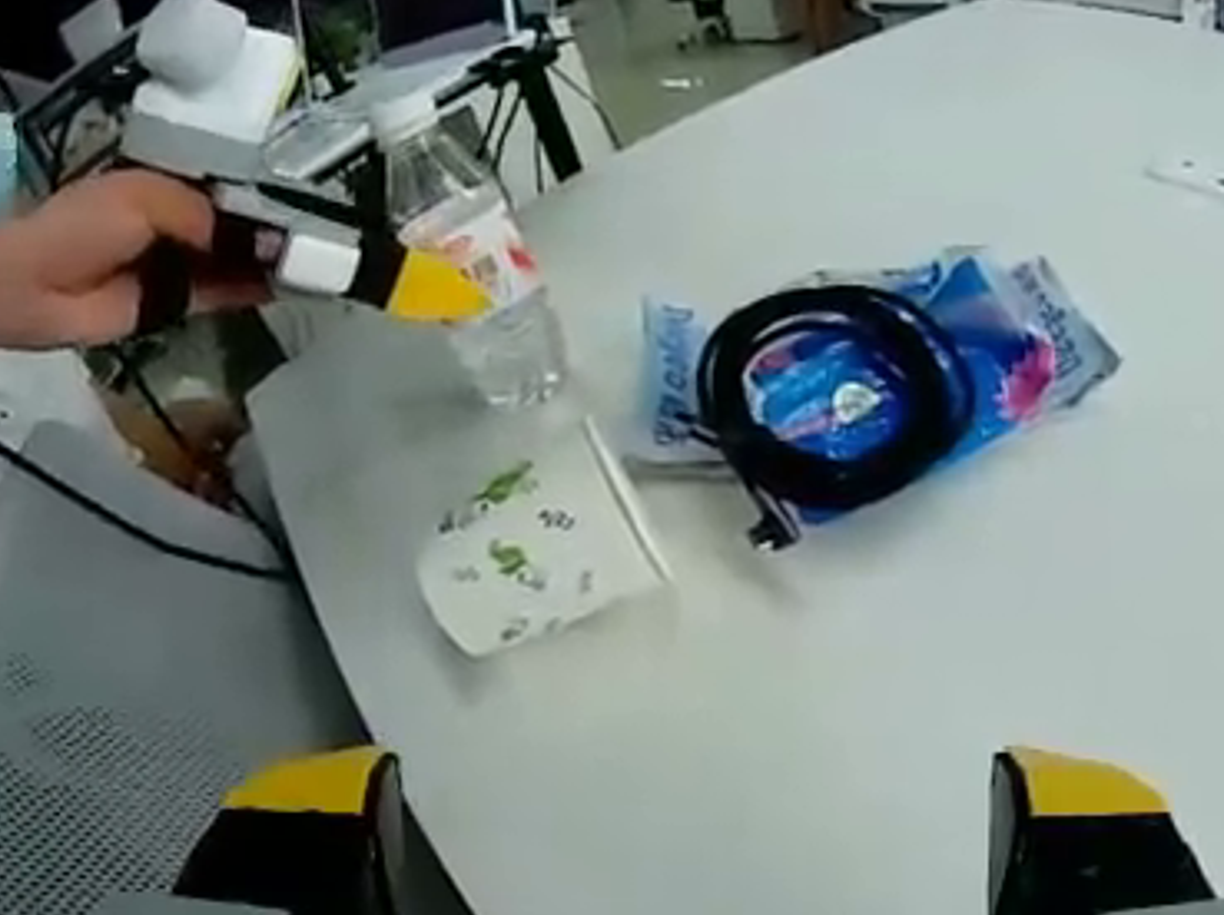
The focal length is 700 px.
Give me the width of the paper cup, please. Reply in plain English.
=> The estimated width of the paper cup is 5.8 cm.
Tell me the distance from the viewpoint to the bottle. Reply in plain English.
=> The distance from the camera to the bottle is 28.9 cm.
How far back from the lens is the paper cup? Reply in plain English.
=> The distance between the lens and the paper cup is 22.8 cm.
